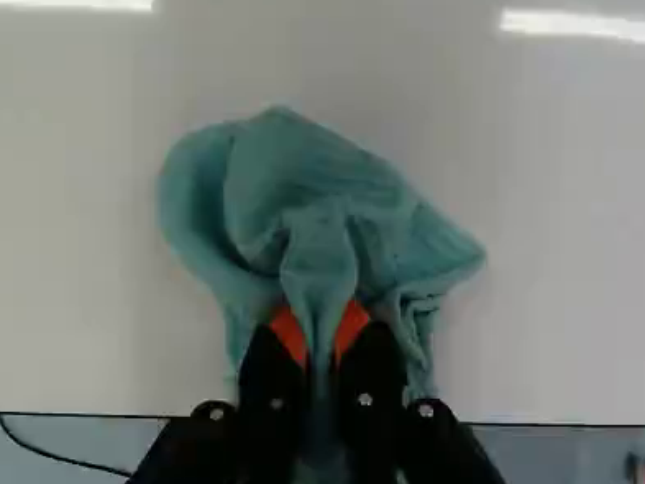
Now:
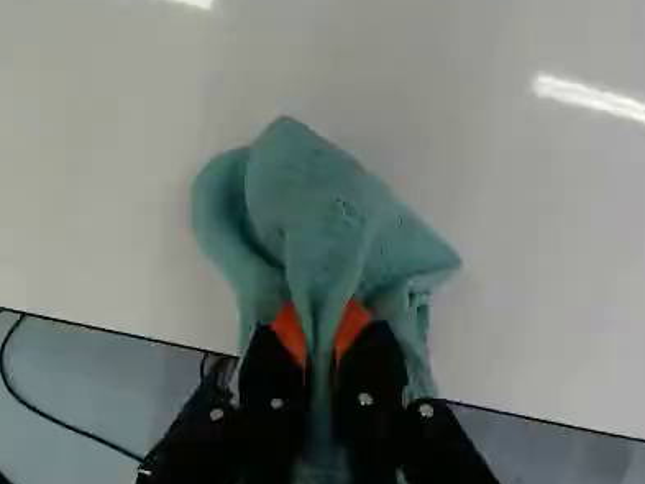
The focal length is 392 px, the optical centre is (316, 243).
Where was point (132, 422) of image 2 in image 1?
[130, 444]
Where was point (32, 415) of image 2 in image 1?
[38, 458]
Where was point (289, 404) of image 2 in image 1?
on the gripper
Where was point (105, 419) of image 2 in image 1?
[110, 448]
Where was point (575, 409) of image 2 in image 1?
[495, 404]
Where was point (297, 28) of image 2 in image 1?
[66, 19]
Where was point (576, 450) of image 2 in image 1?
hidden
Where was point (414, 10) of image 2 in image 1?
out of view
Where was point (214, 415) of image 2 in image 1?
on the gripper
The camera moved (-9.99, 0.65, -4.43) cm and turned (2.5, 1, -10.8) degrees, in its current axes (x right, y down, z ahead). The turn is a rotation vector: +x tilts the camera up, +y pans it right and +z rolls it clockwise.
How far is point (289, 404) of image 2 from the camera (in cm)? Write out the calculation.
Same point in image 1: it moves with the camera, so can't triangulate
Estimated depth ≈ 12.5 cm
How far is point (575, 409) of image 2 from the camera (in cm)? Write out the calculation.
Same point in image 1: (495, 404)
Lens distortion: small
With the camera's turn undone = (495, 404) rotated by (-2.5, -1, 10.8) degrees = (455, 454)
Parallax in x = 455 - 575 = -120 px
Pixels from centre = 455 - 316 = 139 px
Depth = (focal length * move right - pixels from centre * move ahead) / parallax = (392 * (-9.99) - 139 * (-4.43)) / (-120) = (-3916.08 - (-615.77)) / (-120) = -3300.31 / (-120) = 27.5 cm
